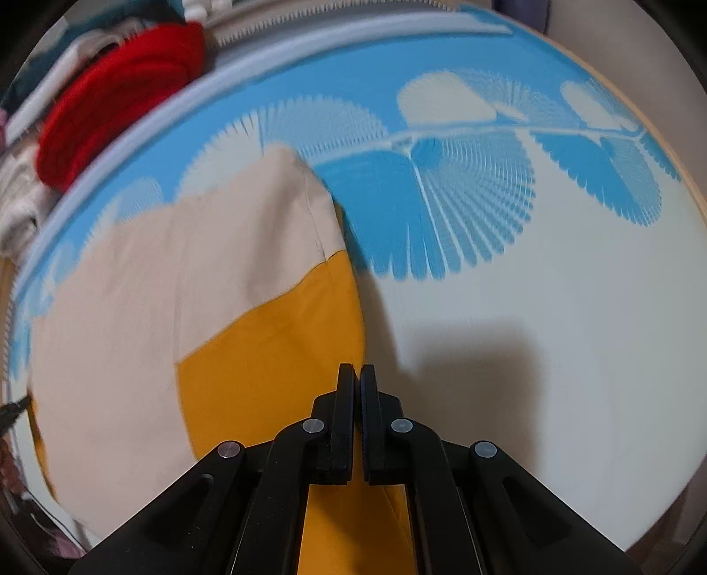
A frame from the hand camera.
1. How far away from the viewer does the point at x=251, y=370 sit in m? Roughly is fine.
0.16
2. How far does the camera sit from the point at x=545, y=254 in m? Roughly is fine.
0.19
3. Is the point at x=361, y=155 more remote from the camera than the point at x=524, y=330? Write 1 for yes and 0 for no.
1
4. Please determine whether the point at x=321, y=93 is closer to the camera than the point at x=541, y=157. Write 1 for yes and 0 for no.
0
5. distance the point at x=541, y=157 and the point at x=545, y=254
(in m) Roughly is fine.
0.13
